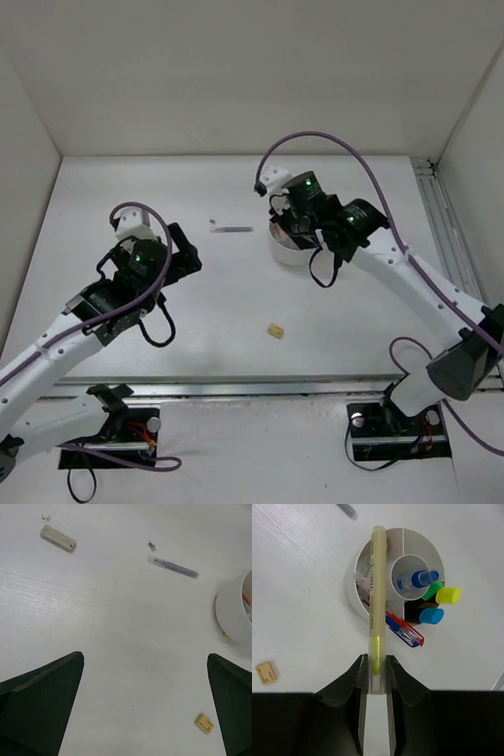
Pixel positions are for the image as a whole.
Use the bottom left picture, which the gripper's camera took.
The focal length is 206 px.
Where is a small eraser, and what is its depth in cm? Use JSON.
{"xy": [203, 723], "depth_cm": 38.5}
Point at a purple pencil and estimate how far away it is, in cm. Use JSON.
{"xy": [173, 566], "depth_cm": 42.4}
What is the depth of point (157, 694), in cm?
37.3
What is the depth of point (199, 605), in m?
0.441
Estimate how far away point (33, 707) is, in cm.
8.9
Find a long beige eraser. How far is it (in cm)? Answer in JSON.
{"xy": [58, 537], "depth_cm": 34.6}
